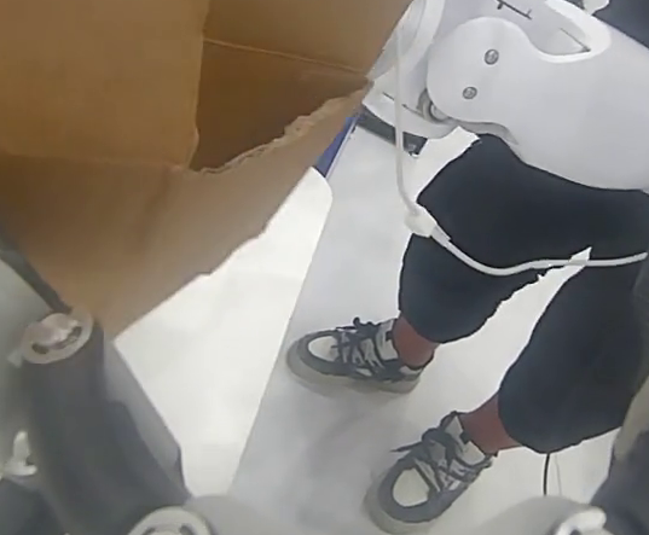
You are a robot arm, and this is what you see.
Tell me if point x=339, y=319 is farther away than point x=567, y=389. Write 1 for yes and 0 for no. Answer: 1
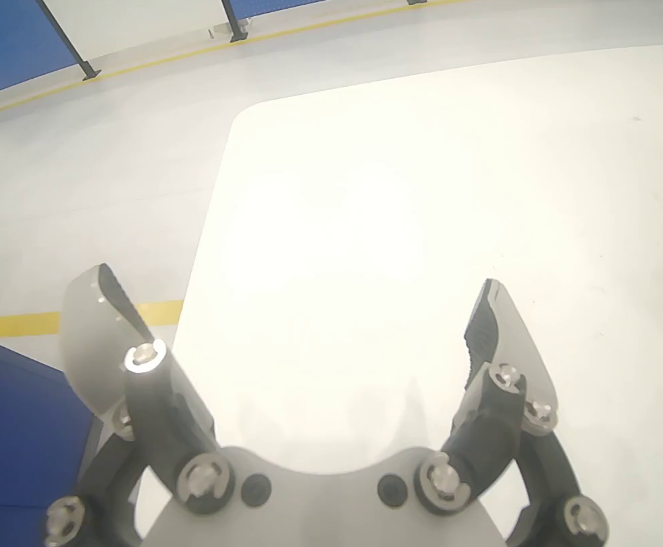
Tell me if point x=243, y=161 is farther away than point x=638, y=182. Write 1 for yes and 0 for no. Answer: 1
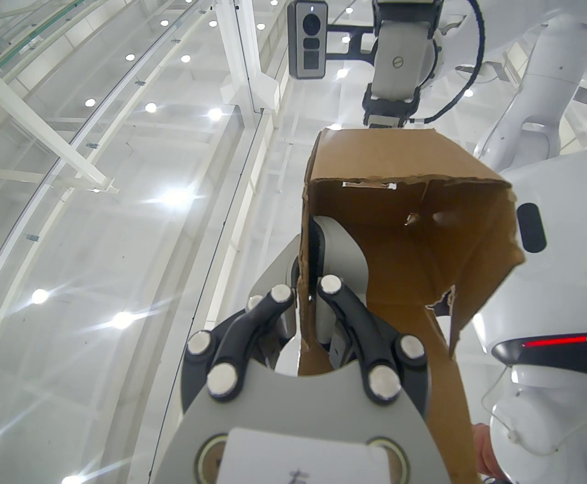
Tell me if point x=320, y=307 is farther away than point x=122, y=183. Write 1 for yes and 0 for no. Answer: 0
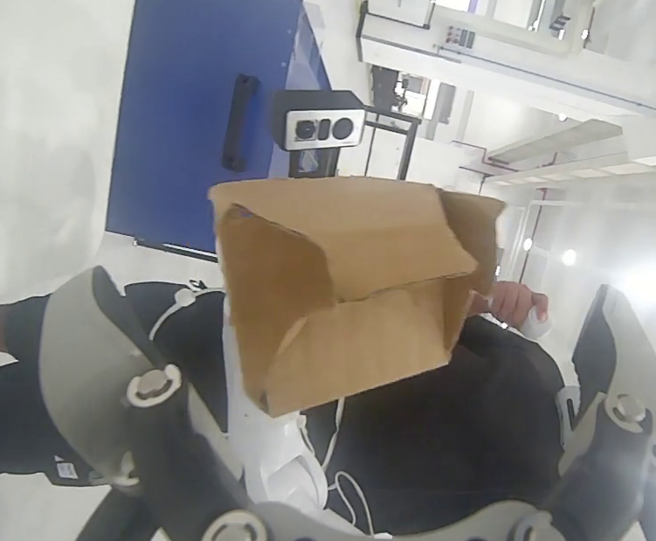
Tell me if point x=157, y=3 is farther away than point x=507, y=190. Write 1 for yes and 0 for no. Answer: 0
